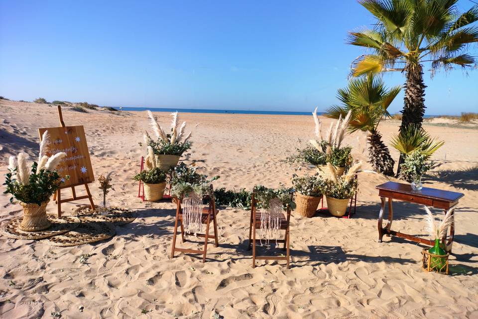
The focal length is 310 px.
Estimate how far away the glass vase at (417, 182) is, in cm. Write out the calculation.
Edge pixels: (417, 174), (417, 190)
Real size ≈ 25.5 cm
Size in pixels = 190 - 174 = 16 px
Distance = focal length * real size / size in pixels = 310 * 25.5 / 16 = 494.1 cm
